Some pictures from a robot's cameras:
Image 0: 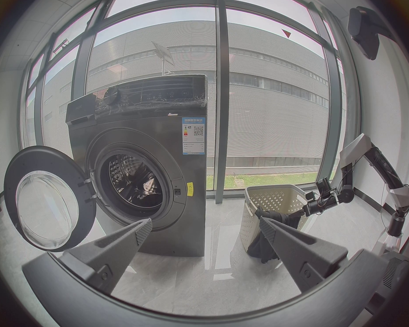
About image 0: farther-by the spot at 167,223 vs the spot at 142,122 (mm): 139
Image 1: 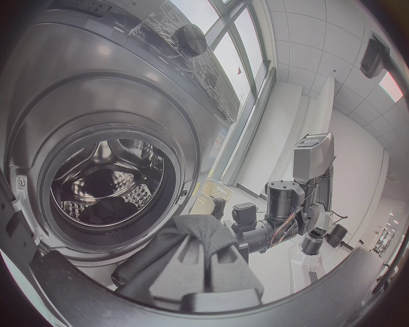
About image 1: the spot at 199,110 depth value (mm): 234
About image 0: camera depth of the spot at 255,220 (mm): 455
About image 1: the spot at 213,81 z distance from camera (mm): 214
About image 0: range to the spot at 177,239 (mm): 482
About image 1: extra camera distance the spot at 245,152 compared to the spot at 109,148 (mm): 1872
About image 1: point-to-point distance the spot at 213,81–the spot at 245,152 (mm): 2170
